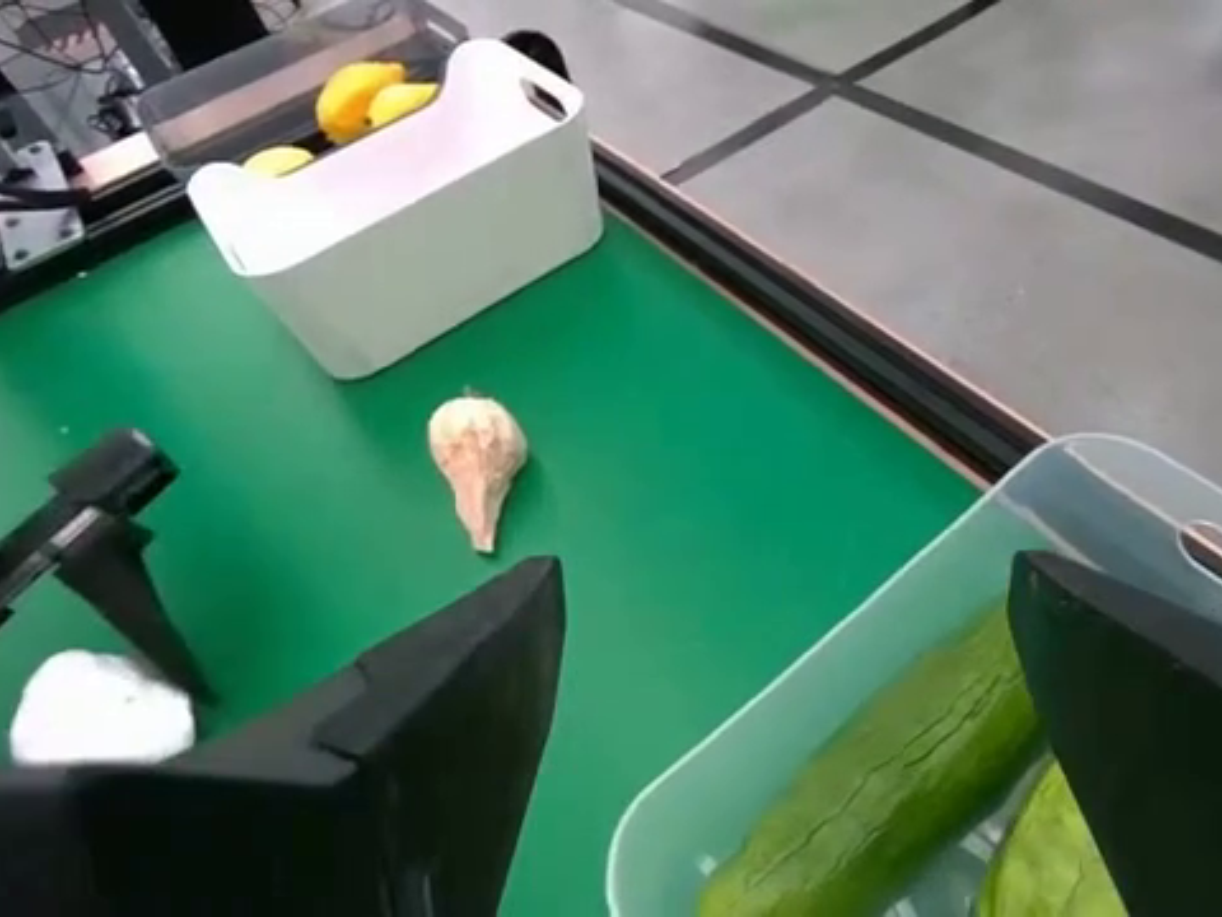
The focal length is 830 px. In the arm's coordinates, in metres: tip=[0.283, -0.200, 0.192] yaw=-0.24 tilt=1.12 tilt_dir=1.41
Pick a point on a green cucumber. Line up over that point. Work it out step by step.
Green cucumber: at (866, 780)
Going straight down, the gripper lands: below the picture
Error right in the picture ≈ 0.013 m
Error up in the picture ≈ 0.030 m
Picture right, in the arm's axes = (cos(yaw), sin(yaw)) = (cos(-0.24), sin(-0.24)) = (0.971, -0.238)
Picture up, in the arm's axes = (-sin(yaw), cos(yaw)) = (0.238, 0.971)
Move = error right * picture right + error up * picture up = 0.013 * (0.971, -0.238) + 0.030 * (0.238, 0.971) = (0.020, 0.026) m
Goal = tip + move = (0.283, -0.200) + (0.020, 0.026) = (0.303, -0.174) m
Distance to move = sqrt(0.020^2 + 0.026^2) = 0.033 m
Lined up before moving (within 0.02 m)? 0.033 >= 0.02, so no
